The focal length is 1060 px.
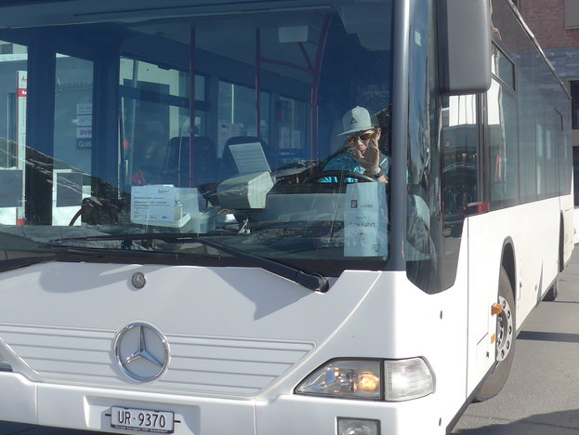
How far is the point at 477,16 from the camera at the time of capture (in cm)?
470

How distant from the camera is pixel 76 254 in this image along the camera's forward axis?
499cm

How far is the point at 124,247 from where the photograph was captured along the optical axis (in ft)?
16.1

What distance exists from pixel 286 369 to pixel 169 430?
0.62 m

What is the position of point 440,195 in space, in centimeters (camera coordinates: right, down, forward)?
(70, -10, 492)

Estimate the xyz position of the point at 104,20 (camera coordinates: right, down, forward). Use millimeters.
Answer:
(-914, -970, 5191)

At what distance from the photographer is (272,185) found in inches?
187

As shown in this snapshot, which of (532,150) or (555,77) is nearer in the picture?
(532,150)

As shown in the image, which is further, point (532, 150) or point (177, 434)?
point (532, 150)

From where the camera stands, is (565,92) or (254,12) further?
(565,92)

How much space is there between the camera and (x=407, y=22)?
15.4 feet

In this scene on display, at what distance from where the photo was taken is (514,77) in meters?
8.13

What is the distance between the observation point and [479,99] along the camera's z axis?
589 cm

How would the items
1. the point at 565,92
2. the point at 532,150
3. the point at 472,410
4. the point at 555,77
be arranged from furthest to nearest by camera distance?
the point at 565,92
the point at 555,77
the point at 532,150
the point at 472,410

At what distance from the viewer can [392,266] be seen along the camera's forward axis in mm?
4592

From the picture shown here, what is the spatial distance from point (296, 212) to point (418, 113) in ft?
2.28

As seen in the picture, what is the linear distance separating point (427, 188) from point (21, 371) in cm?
213

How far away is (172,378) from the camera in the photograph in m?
4.87

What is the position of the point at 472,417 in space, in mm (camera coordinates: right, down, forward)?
(1197, 1306, 7064)

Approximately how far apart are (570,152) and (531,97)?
5593 mm

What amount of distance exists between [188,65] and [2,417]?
1919 mm

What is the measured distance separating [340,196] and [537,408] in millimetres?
3325

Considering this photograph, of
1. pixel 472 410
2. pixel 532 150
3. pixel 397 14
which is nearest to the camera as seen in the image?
pixel 397 14
